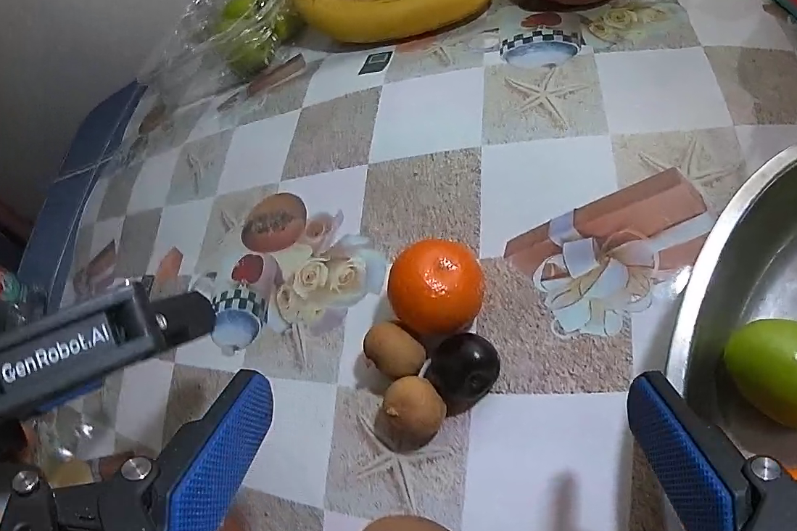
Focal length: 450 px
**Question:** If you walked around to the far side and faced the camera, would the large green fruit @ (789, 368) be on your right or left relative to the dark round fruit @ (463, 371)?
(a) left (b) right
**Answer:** a

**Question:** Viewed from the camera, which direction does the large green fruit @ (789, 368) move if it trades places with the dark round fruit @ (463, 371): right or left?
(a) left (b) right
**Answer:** a

